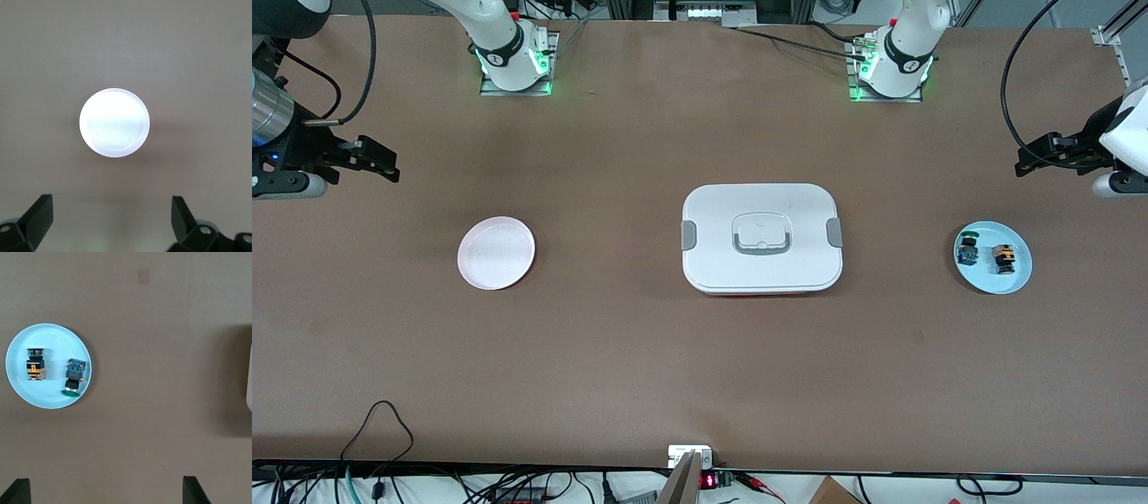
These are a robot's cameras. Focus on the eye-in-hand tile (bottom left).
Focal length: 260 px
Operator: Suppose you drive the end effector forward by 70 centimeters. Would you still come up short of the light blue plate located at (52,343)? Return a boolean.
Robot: false
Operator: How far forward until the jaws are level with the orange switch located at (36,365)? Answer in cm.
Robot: ~37.4 centimeters
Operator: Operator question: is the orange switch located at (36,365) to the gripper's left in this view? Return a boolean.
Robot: true
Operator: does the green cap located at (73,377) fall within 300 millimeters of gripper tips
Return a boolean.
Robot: false
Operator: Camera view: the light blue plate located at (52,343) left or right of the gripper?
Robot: left
